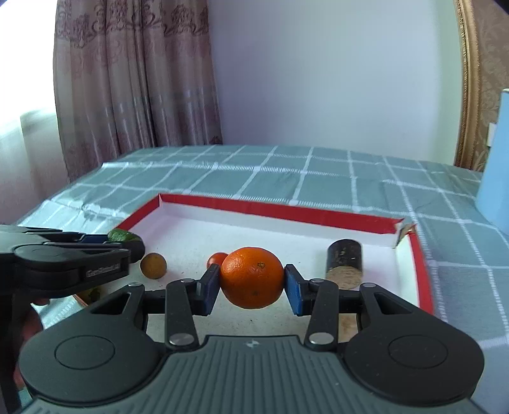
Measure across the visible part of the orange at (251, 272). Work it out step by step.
Actual size ≈ 3.5 cm
Edge pixels: (250, 309), (253, 247)
Apparent size = √((253 - 250)² + (309 - 247)²) = 62 px
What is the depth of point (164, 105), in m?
0.953
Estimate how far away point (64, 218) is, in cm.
35.0
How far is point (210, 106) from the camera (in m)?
1.248
